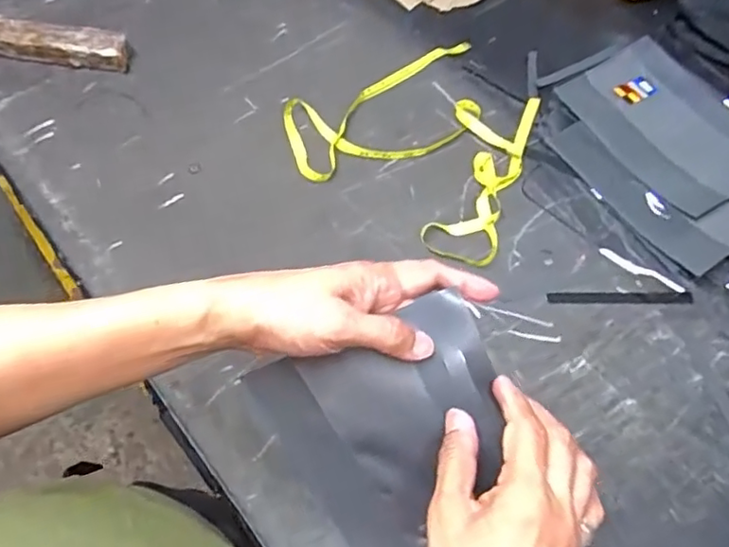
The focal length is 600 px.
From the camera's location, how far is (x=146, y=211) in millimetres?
636

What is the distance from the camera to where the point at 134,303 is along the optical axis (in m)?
0.361

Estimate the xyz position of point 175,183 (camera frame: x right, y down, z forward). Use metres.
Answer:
(-0.207, -0.099, 0.657)

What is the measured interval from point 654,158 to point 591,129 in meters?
0.077

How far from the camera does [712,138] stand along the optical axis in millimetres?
686

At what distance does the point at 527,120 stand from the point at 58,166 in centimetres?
54.1

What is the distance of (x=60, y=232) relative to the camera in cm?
60.6

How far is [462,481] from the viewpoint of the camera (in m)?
0.336

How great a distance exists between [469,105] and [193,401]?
449 millimetres

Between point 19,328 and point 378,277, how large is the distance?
21.1cm

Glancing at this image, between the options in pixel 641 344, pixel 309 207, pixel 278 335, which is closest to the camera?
pixel 278 335

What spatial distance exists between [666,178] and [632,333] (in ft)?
0.634

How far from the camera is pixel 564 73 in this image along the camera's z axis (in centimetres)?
77.1

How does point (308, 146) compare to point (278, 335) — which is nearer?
point (278, 335)

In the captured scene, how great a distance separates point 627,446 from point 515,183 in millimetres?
296

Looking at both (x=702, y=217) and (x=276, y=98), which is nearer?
(x=702, y=217)

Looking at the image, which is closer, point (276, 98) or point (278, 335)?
point (278, 335)

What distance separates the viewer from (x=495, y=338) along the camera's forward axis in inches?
22.55

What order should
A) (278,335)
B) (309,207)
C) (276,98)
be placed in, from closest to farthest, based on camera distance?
1. (278,335)
2. (309,207)
3. (276,98)

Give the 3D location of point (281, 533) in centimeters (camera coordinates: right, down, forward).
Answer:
(-6.6, 20.8, 47.9)

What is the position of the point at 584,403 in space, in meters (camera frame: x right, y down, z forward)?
(0.198, 0.117, 0.539)

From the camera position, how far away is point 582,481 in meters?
0.343

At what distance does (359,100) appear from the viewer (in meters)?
0.717
